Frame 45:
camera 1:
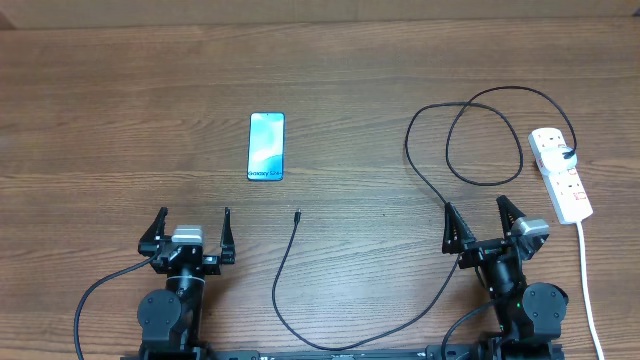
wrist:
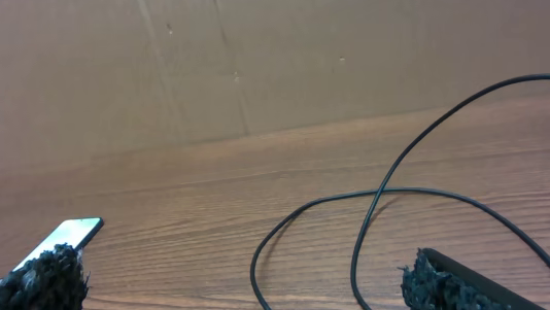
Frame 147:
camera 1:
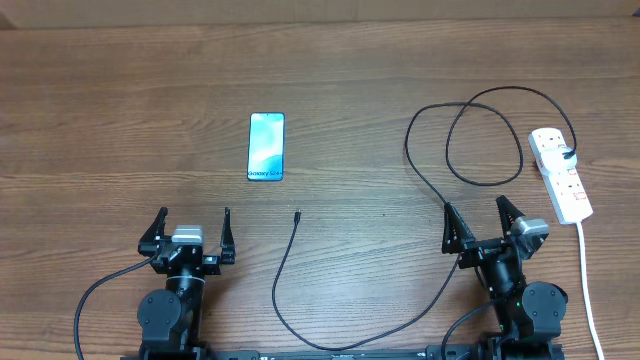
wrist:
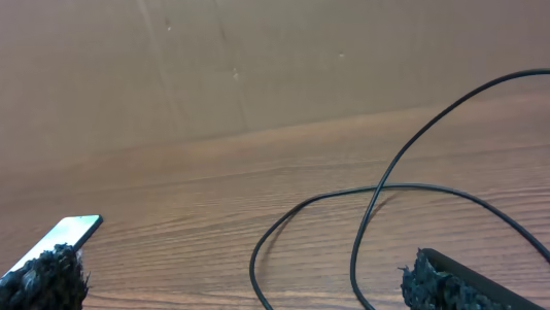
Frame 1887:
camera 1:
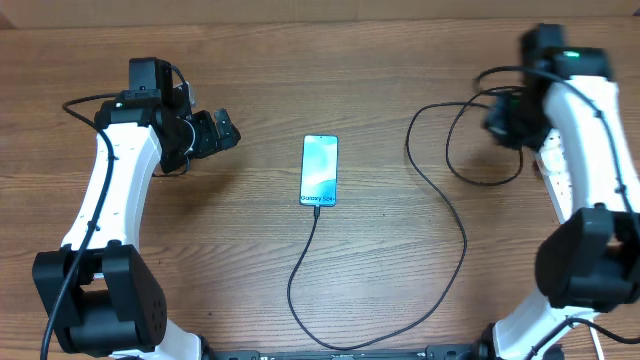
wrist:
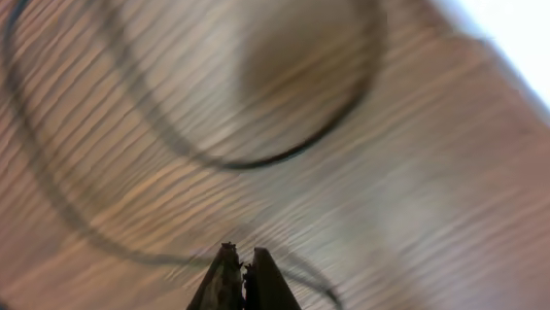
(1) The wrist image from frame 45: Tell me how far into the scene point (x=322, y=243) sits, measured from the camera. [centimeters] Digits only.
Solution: 36.3
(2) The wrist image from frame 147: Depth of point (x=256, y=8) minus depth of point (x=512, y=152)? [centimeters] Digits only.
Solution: 12.4
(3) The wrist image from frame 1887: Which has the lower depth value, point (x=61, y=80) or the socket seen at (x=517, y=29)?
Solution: socket seen at (x=517, y=29)
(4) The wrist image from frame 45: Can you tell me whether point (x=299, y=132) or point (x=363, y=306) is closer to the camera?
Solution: point (x=363, y=306)
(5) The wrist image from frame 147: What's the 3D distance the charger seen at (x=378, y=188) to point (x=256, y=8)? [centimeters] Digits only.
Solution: 35.8
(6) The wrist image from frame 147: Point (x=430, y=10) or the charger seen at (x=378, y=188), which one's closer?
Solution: charger seen at (x=378, y=188)
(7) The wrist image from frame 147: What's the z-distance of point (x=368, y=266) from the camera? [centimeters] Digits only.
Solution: 32.1
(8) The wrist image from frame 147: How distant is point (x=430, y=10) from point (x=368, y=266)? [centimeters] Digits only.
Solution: 41.4
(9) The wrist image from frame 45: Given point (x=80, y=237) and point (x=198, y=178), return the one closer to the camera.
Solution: point (x=80, y=237)
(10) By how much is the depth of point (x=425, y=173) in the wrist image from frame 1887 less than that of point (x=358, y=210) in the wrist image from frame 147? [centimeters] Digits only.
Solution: 14.5
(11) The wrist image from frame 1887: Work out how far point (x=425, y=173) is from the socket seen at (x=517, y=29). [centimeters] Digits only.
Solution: 10.4
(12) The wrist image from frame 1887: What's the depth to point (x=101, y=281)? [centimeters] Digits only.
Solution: 28.2
